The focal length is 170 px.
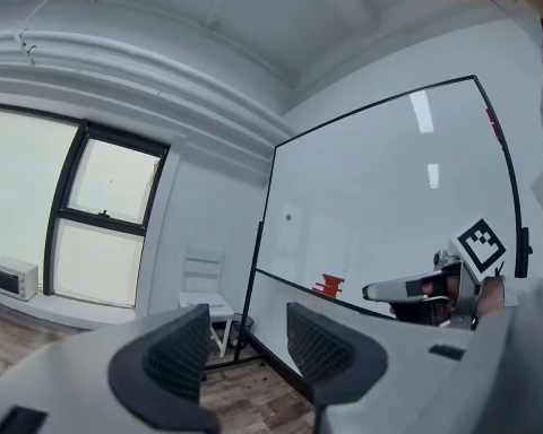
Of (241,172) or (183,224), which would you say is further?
(241,172)

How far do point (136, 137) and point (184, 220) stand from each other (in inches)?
39.72

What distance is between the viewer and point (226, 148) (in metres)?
1.666

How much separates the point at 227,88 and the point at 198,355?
4.809 feet

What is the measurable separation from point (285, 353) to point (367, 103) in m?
1.964

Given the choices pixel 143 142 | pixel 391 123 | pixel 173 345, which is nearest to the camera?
pixel 173 345

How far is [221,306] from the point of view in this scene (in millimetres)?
1235

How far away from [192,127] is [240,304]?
188.9cm

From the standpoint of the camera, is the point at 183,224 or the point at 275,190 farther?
the point at 183,224

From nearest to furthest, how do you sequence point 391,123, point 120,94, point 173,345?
1. point 173,345
2. point 391,123
3. point 120,94

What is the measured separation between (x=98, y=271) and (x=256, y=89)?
2.531 m

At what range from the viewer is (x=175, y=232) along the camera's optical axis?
4.400ft

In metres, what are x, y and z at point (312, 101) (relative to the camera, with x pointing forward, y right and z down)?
(1.549, 0.437, -1.167)

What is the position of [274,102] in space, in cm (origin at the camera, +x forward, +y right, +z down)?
(187.1, 6.0, -139.0)

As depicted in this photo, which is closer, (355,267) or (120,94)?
(355,267)

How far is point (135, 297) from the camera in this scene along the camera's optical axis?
129.0 centimetres

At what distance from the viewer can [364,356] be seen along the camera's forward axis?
43 mm

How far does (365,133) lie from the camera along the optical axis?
0.730 m

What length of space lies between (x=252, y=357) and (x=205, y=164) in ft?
5.754

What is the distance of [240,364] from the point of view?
110.0 cm

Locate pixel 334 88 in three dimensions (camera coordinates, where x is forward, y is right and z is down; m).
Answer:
(1.355, 0.602, -1.180)

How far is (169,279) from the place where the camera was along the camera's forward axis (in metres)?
1.278

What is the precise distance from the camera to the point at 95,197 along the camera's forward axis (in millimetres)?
1107
